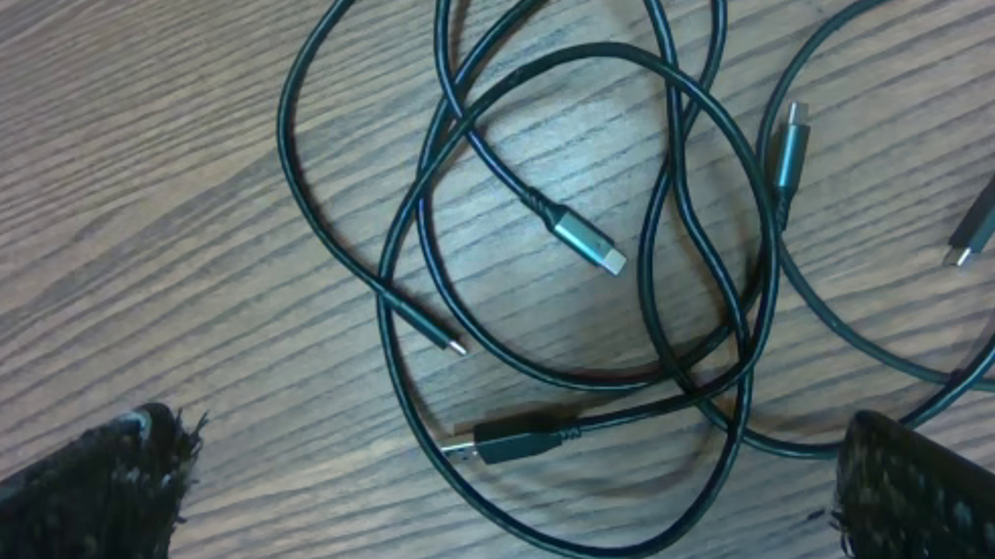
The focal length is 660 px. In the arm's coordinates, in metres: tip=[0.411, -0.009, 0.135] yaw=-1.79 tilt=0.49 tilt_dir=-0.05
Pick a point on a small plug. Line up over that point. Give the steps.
Small plug: at (989, 207)
Where the gripper would land: (559, 318)
Error right in the image ≈ 0.143 m
Error up in the image ≈ 0.041 m
Image right, in the arm's axes = (cos(yaw), sin(yaw)) = (cos(-1.79), sin(-1.79)) = (-0.217, -0.976)
Image up, in the arm's axes = (-sin(yaw), cos(yaw)) = (0.976, -0.217)
Move = error right * image right + error up * image up = 0.143 * (-0.217, -0.976) + 0.041 * (0.976, -0.217) = (0.009, -0.148) m
New position = tip + move = (0.411, -0.009) + (0.009, -0.148) = (0.420, -0.157) m
Length of the move = sqrt(0.009^2 + (-0.148)^2) = 0.148 m
Lined up to begin with (within 0.02 m)? 0.148 >= 0.02, so no
